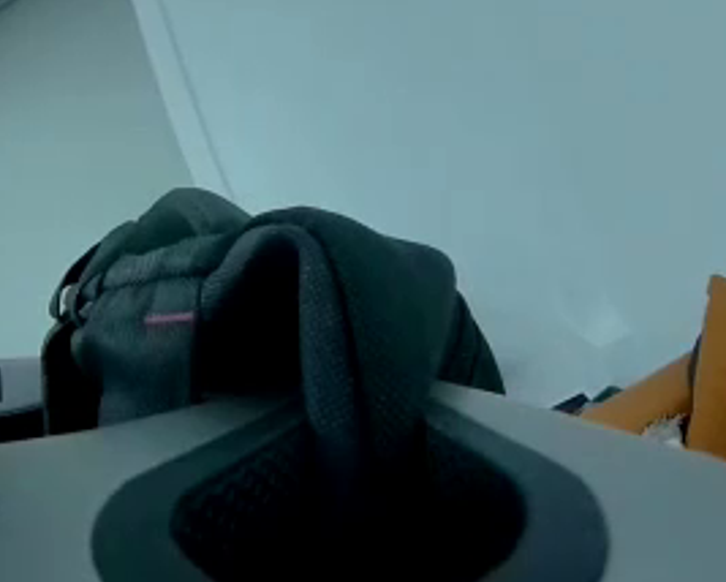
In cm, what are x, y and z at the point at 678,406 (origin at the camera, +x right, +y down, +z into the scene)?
(57.1, 24.4, 67.1)

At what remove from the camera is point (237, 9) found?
1103 millimetres

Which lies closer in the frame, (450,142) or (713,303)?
(713,303)

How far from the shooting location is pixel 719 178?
1.799 ft

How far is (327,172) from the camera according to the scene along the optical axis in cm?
124.2

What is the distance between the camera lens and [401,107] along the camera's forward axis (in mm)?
1180

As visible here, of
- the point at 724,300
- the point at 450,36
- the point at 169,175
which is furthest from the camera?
the point at 169,175

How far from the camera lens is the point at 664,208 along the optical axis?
72.5 cm

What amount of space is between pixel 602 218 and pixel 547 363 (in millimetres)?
608

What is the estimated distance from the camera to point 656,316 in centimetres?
92.3

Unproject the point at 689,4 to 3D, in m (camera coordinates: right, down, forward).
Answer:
(0.502, -0.397, 0.416)

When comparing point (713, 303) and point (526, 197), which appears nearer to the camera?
point (713, 303)

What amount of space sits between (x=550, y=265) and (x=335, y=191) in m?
0.745

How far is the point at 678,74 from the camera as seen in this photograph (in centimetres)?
51.8

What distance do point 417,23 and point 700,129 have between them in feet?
2.989

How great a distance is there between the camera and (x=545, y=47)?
832 millimetres

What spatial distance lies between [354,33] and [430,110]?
13.74 inches

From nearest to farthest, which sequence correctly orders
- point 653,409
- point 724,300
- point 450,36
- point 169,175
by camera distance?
point 724,300 → point 653,409 → point 450,36 → point 169,175

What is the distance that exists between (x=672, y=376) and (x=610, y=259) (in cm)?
42.4

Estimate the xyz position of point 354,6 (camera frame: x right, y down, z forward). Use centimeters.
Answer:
(-3.0, -88.9, 109.4)

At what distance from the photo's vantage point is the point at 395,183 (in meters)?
1.248

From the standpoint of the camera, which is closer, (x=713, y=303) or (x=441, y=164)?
(x=713, y=303)

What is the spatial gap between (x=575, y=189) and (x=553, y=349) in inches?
23.68
